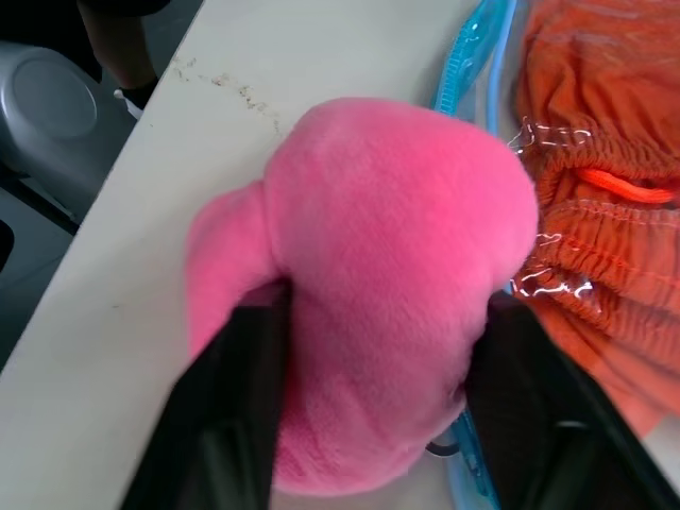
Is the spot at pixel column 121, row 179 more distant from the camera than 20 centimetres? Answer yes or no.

No.

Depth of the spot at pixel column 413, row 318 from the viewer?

7.3 centimetres, roughly.

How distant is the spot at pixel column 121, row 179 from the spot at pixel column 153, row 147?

Roughly 1.7 centimetres in a straight line.

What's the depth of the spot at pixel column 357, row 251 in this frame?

7.7 centimetres.

